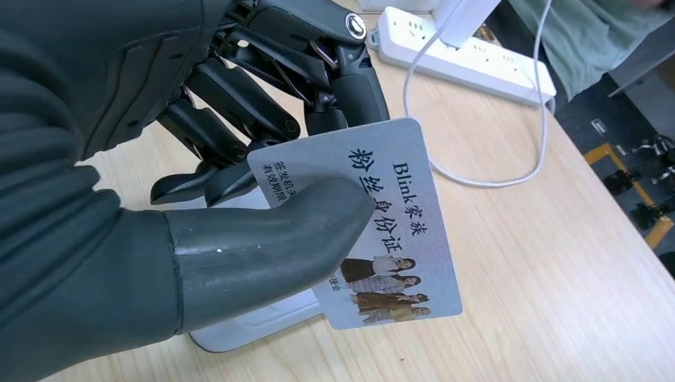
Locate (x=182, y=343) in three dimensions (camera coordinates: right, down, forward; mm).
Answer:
(-82, 81, 187)

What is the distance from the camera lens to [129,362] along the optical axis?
0.173 m

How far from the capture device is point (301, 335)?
8.53 inches

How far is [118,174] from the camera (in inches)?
8.21

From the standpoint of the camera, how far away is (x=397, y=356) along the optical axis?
240 millimetres

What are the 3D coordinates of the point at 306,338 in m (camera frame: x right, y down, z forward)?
(-0.019, 0.091, 0.217)

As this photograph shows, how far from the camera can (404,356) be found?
0.794ft

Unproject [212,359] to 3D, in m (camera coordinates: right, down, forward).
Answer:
(-0.067, 0.090, 0.190)

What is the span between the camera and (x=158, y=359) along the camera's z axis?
0.587 ft

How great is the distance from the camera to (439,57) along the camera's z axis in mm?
390

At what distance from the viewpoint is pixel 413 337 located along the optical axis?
252 mm

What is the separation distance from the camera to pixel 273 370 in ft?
0.659
